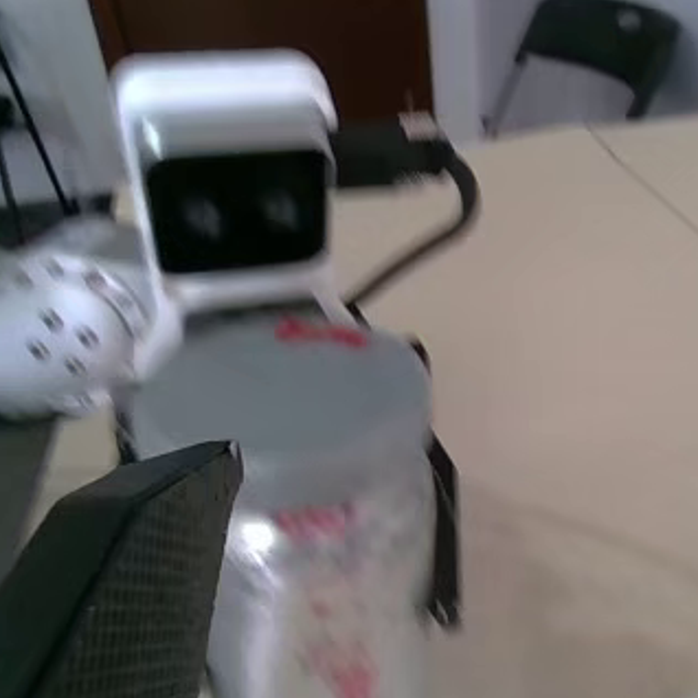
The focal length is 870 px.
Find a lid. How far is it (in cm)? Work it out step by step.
Location: (321, 400)
Endpoints: (124, 411), (429, 411)
Size in the image = 429 − 124 = 305 px
Actual size ≈ 5.2 cm
Distance from the camera = focal length × actual size / size in the image = 870 × 5.2 / 305 = 14.8 cm
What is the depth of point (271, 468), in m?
0.13
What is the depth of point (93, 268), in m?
0.27
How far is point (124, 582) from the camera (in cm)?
6.9
